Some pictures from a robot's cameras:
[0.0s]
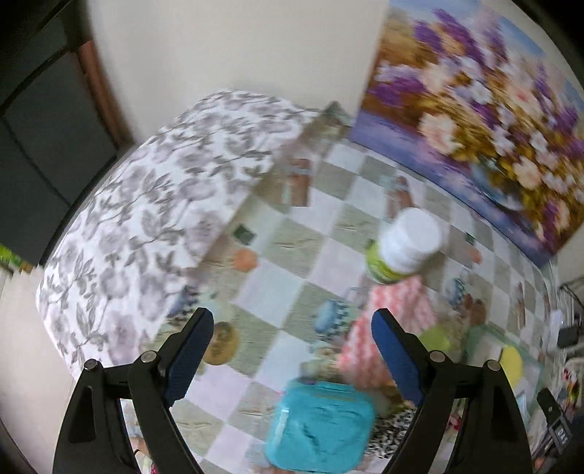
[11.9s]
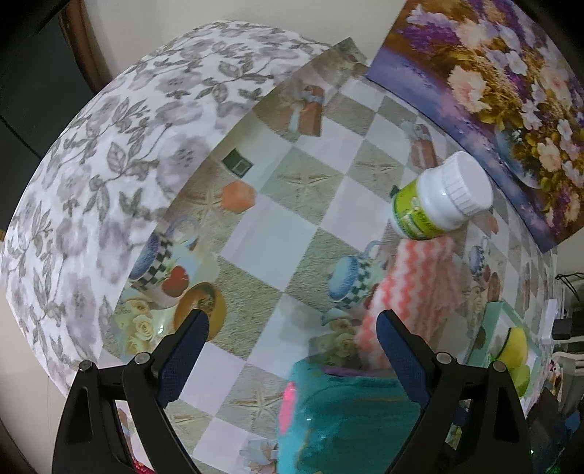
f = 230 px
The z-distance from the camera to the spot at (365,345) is 7 inches.
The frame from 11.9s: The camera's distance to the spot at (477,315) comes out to 8 inches.
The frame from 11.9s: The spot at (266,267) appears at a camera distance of 7 inches.
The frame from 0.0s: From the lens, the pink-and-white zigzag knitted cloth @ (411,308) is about 9 inches away.
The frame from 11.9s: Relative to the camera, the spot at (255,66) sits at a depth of 10 inches.
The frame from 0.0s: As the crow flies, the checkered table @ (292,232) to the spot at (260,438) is 10 inches.
